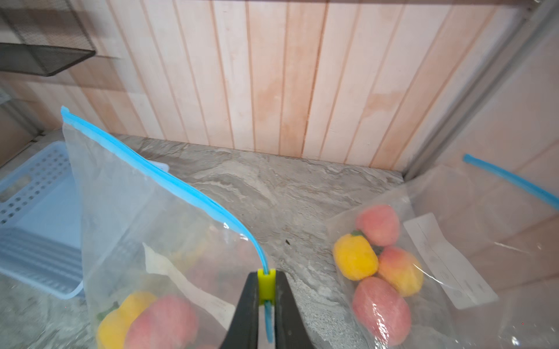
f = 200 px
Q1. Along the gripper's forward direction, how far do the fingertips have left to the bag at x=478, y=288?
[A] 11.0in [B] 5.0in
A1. B

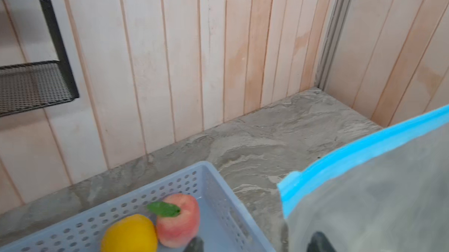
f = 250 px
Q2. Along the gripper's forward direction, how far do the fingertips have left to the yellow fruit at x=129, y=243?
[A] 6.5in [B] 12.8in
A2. A

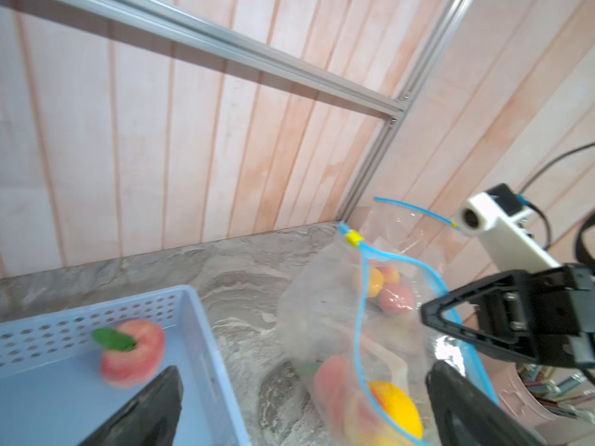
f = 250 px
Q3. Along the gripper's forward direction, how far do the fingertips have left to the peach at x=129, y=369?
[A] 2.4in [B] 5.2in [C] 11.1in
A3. B

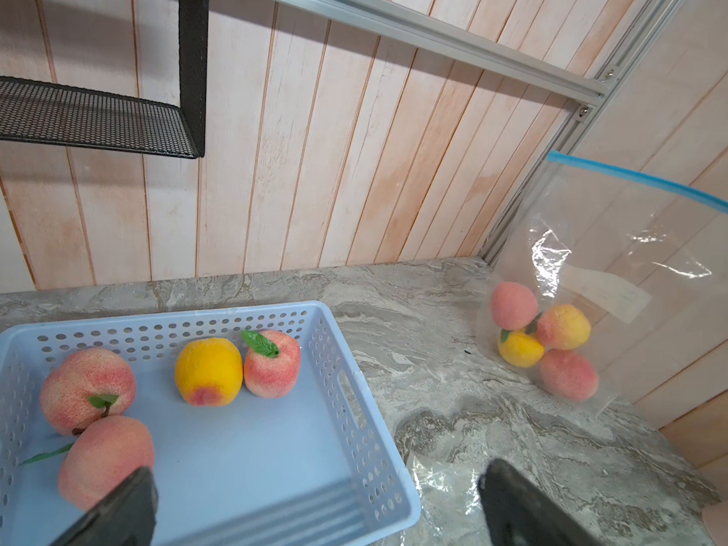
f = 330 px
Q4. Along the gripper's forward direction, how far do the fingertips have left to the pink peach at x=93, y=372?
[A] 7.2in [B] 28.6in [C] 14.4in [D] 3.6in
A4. A

